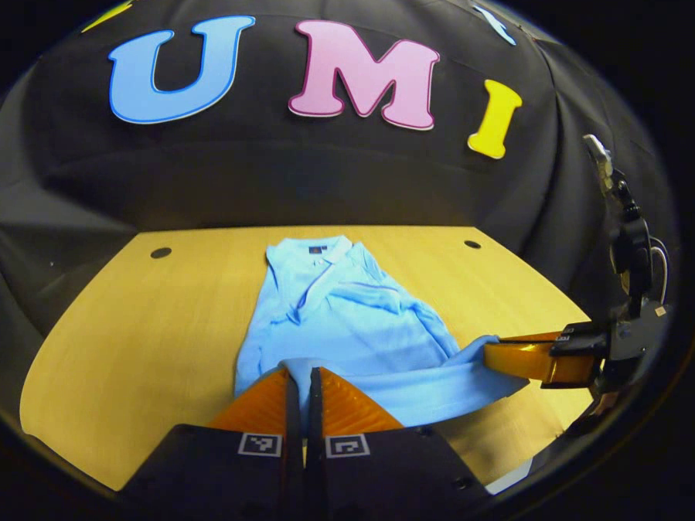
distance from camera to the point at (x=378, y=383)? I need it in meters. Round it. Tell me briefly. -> 0.16 metres or so.
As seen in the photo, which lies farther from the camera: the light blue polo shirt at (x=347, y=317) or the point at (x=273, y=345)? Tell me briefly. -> My answer is the light blue polo shirt at (x=347, y=317).
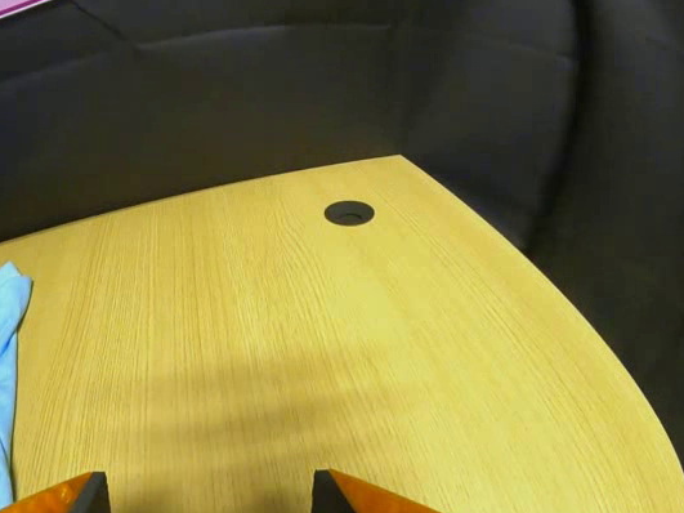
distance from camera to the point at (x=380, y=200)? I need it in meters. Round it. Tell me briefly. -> 0.46 metres or so.
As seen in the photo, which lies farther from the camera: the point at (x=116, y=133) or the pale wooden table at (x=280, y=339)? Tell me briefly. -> My answer is the point at (x=116, y=133).
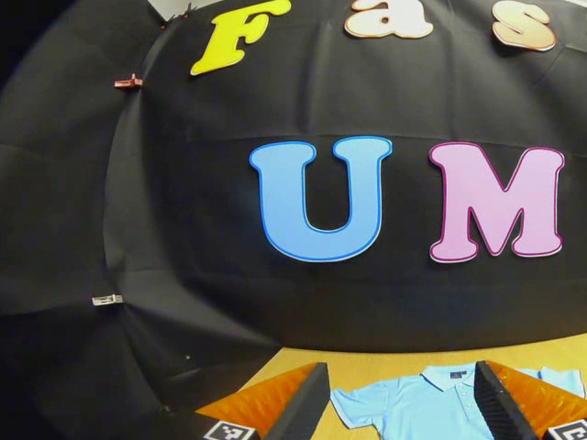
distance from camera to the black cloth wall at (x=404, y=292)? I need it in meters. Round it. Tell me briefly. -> 0.64 metres or so.
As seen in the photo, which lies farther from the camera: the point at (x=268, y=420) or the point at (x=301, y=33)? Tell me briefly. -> My answer is the point at (x=301, y=33).
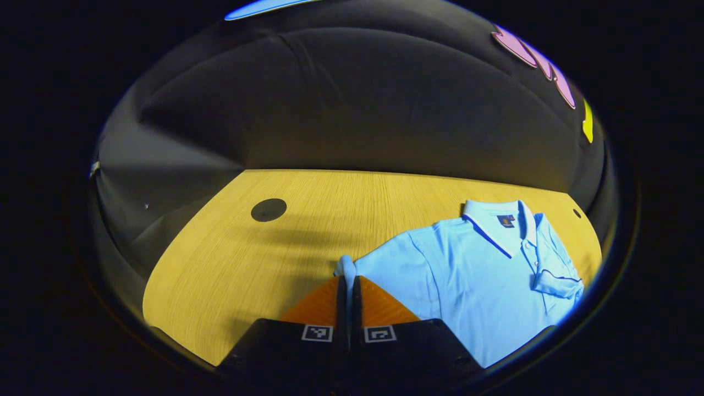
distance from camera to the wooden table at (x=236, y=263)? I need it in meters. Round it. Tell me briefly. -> 0.15 metres or so.
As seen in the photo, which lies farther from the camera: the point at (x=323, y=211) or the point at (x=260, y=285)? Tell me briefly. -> My answer is the point at (x=323, y=211).
